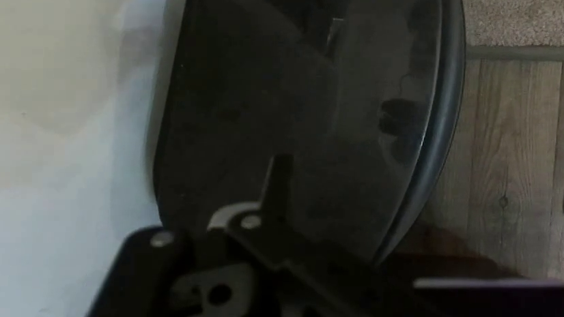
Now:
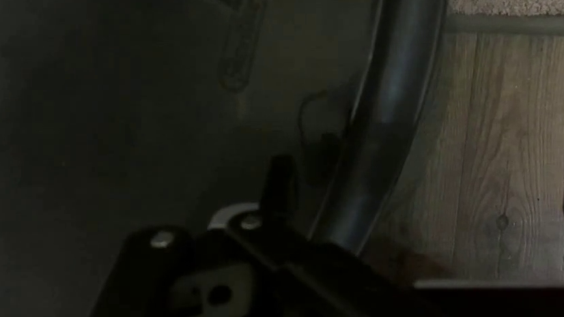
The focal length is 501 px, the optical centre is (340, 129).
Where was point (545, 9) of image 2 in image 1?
[531, 41]
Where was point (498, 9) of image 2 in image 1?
[495, 41]
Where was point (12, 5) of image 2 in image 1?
[248, 85]
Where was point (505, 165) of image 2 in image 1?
[504, 158]
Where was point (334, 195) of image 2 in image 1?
[416, 172]
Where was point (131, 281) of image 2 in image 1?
on the gripper
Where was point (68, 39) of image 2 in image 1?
[283, 103]
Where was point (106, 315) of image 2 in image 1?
on the gripper
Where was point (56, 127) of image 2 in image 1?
[277, 145]
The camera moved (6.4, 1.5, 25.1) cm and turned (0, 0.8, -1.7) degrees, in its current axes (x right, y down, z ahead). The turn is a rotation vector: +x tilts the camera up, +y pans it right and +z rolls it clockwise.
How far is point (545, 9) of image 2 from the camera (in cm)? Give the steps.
Same point in image 1: (531, 41)
Lens distortion: small
Without the rotation = (531, 41) rotated by (0, -0.8, 1.7) degrees = (526, 47)
Shift in y = 47 - 9 = 38 px
Pixels from centre = 47 - 129 = -82 px
Depth = (focal length × move down - pixels from centre × move ahead) / shift = (501 × 1.5 - (-82) × 25.1) / 38 = (751.5 - (-2058.2)) / 38 = 2809.7 / 38 = 73.9 cm
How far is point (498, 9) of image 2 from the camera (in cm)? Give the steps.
Same point in image 1: (495, 41)
Lens distortion: small
Without the rotation = (495, 41) rotated by (0, -0.8, 1.7) degrees = (490, 46)
Shift in y = 46 - 9 = 37 px
Pixels from centre = 46 - 129 = -83 px
Depth = (focal length × move down - pixels from centre × move ahead) / shift = (501 × 1.5 - (-83) × 25.1) / 37 = (751.5 - (-2083.3)) / 37 = 2834.8 / 37 = 76.6 cm
